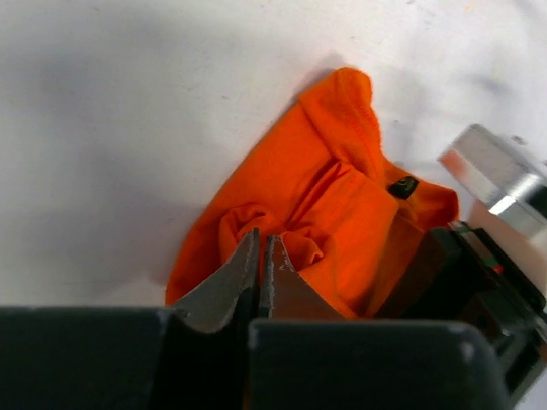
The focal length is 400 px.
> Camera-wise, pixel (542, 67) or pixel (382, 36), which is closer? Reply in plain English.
Pixel (382, 36), by the look of it.
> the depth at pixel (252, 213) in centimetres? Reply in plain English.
Depth: 18.4 cm.
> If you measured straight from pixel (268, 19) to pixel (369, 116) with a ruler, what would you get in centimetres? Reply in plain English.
Best guess: 6.5 cm.
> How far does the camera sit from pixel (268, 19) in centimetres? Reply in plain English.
Approximately 16.2 cm.
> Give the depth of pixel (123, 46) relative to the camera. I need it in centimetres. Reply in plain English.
13.3 cm or so.
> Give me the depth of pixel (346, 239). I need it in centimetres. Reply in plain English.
That's 21.2 cm.
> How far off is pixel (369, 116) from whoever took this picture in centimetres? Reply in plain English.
Its depth is about 18.9 cm.
